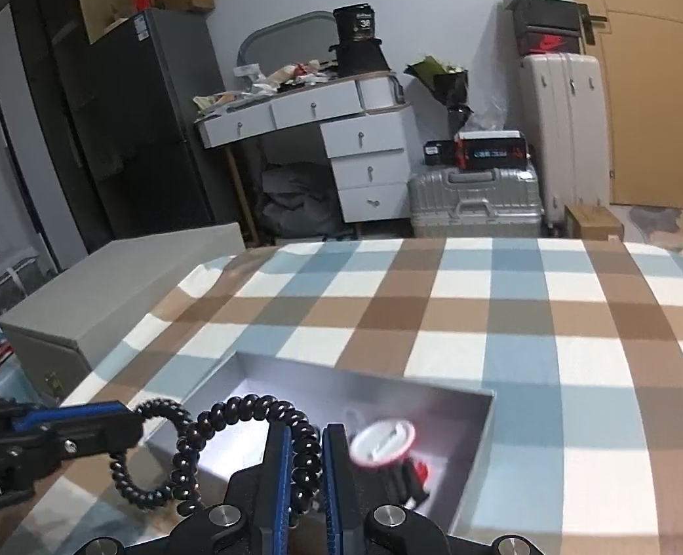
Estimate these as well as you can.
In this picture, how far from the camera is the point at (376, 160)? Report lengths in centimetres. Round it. About 163 cm
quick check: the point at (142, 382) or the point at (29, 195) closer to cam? The point at (142, 382)
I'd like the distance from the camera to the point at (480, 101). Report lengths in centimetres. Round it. About 177 cm
